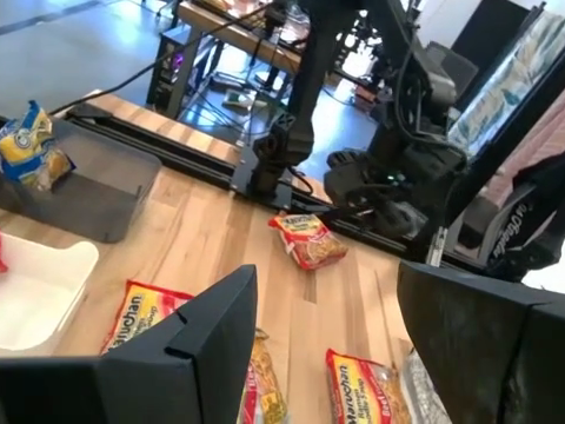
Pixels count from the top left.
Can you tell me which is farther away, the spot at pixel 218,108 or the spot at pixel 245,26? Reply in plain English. Ranking the spot at pixel 218,108 and the spot at pixel 245,26 by depth, the farther comes out as the spot at pixel 218,108.
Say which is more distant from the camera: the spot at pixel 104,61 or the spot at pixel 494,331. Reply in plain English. Of the pair the spot at pixel 104,61 and the spot at pixel 494,331, the one farther out is the spot at pixel 104,61.
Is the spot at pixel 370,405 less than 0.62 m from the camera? Yes.
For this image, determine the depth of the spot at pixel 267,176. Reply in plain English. The picture puts the spot at pixel 267,176 at a depth of 0.74 m.
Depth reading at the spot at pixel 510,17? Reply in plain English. The spot at pixel 510,17 appears at a camera distance of 3.38 m.
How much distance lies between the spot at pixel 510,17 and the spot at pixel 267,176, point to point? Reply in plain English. The straight-line distance between the spot at pixel 510,17 and the spot at pixel 267,176 is 3.77 m.
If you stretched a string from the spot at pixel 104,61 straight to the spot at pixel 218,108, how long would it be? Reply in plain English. The distance separating the spot at pixel 104,61 and the spot at pixel 218,108 is roughly 1.00 m.
